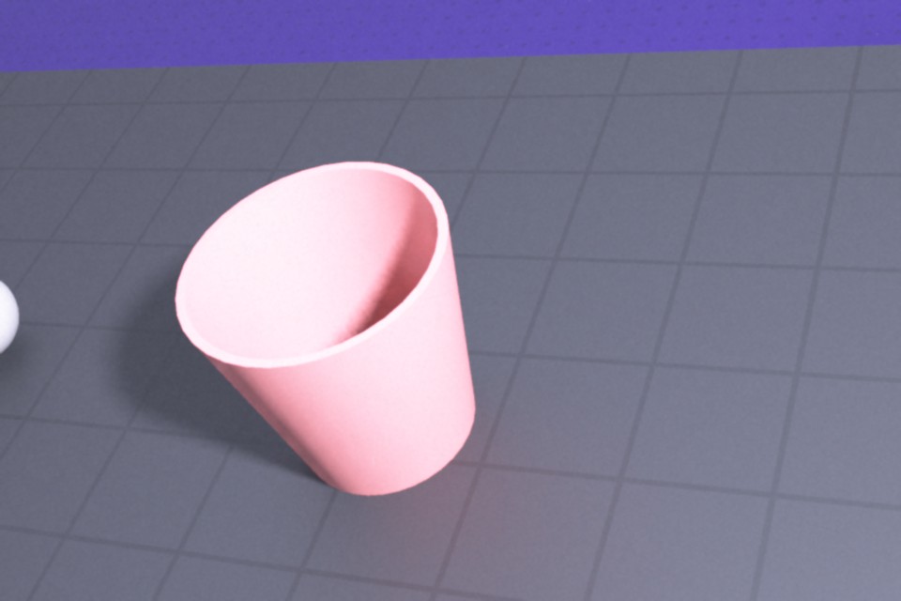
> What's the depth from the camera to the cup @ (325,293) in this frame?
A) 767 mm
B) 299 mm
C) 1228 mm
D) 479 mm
D
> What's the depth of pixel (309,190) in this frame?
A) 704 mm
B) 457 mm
B
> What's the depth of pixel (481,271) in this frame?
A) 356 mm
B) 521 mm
B
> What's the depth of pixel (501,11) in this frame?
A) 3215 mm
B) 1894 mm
B
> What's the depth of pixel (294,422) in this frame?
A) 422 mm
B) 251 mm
A
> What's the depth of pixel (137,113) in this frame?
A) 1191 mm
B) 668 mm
B
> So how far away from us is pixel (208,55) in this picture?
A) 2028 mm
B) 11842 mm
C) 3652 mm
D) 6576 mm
A
